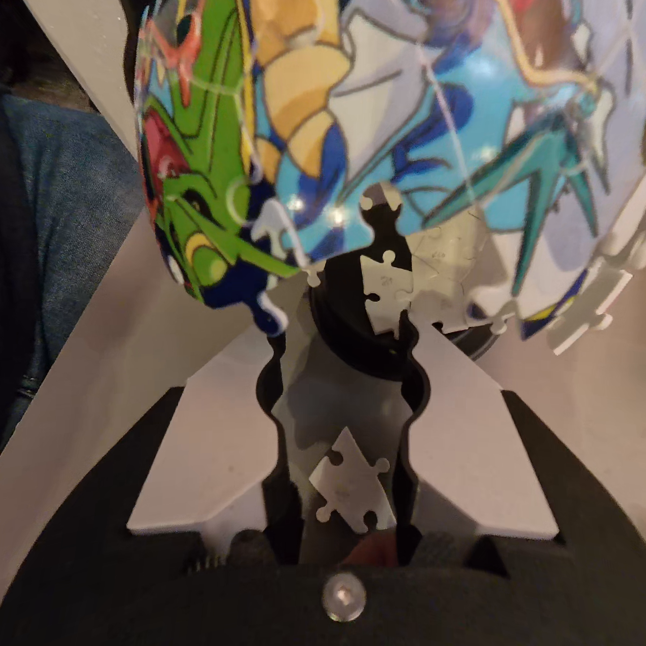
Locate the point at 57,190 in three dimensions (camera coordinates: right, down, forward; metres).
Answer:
(-0.167, -0.082, 0.246)

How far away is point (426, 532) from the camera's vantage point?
0.07 metres

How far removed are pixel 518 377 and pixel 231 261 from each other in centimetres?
13.2

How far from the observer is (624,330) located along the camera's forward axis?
0.467 ft

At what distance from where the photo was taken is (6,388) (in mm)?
211

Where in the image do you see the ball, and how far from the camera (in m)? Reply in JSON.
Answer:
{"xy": [424, 104], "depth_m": 0.044}

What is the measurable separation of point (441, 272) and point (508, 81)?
3.56 inches

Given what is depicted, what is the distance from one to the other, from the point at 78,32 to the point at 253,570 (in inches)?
4.14

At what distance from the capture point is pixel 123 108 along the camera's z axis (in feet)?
0.30

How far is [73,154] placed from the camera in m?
0.26

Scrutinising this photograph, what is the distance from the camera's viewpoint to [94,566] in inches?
2.19

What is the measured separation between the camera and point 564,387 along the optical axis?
0.14 m

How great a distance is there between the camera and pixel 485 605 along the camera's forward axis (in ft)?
0.15

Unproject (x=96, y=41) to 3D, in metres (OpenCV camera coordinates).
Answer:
(-0.045, -0.057, 0.080)

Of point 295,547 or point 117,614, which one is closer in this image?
point 117,614

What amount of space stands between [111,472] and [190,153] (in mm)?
60

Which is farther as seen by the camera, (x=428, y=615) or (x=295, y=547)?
(x=295, y=547)
